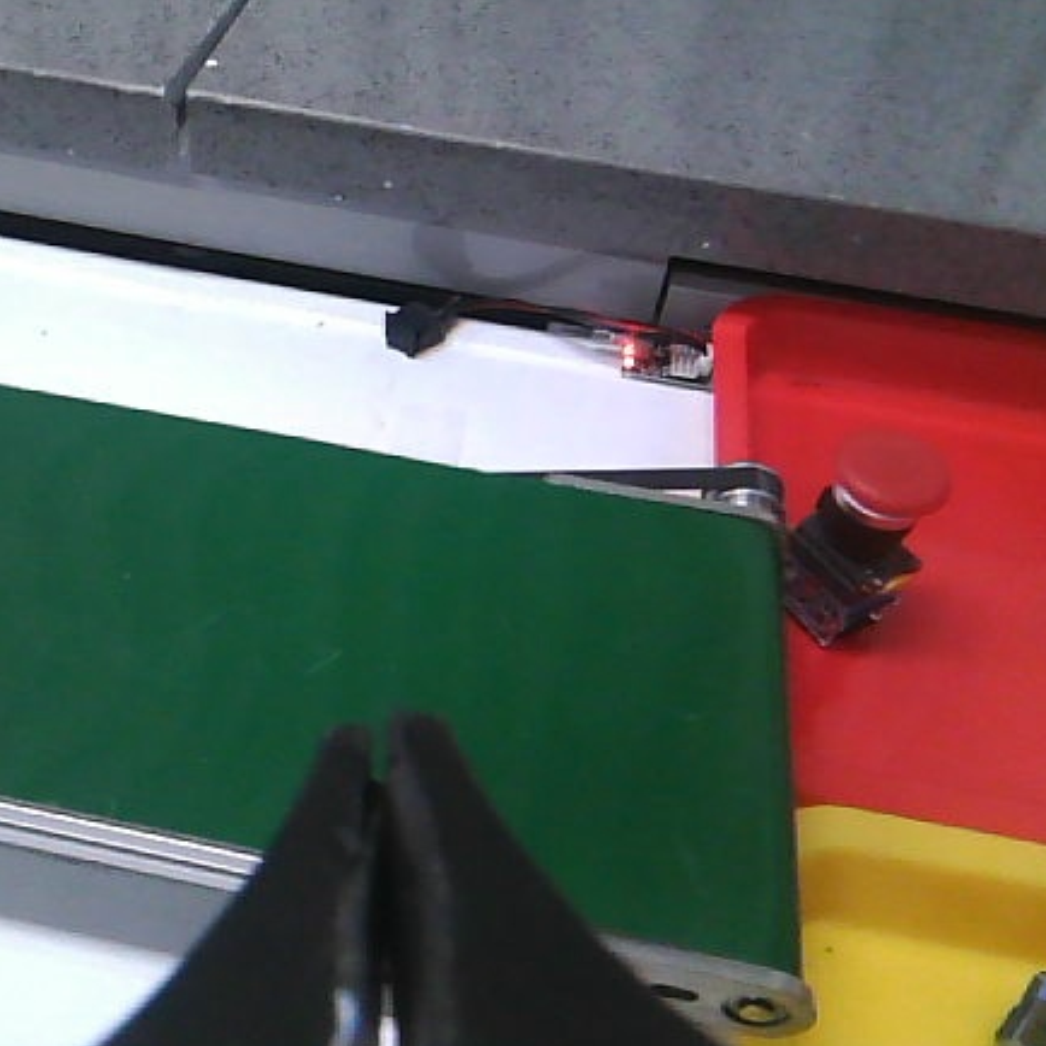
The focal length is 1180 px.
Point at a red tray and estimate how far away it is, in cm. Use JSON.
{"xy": [989, 709], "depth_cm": 42.1}
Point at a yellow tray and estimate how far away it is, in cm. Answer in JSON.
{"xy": [936, 921], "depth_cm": 35.6}
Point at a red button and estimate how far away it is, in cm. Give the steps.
Pixel: (892, 471)
Edge pixels: (837, 474), (948, 474)
Apparent size = 948 - 837 = 111 px
Real size ≈ 3.5 cm
Distance from the camera = focal length * real size / apparent size = 1180 * 3.5 / 111 = 37.2 cm
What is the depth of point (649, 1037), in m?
0.06
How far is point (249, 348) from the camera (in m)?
0.54
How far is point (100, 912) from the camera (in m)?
0.34
